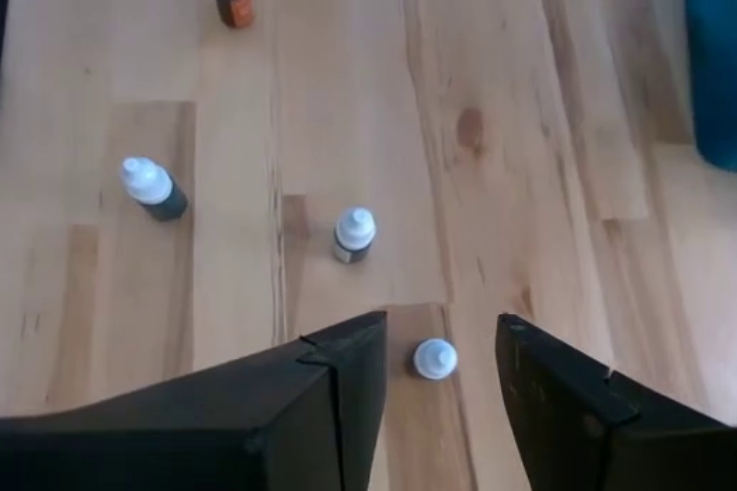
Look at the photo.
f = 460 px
If I exchange the positions of the white cap at (x=434, y=352) and the bottle at (x=150, y=187), which way does the white cap at (x=434, y=352) travel in this photo, right or left?

Left

If the frame were rotated by one half-turn, where would the white cap at (x=434, y=352) sit relative to the bottle at (x=150, y=187), left or right?

Left

Sweeping your gaze up the frame from its lower edge, which would you notice first, the bottle at (x=150, y=187) or the white cap at (x=434, y=352)?

The white cap

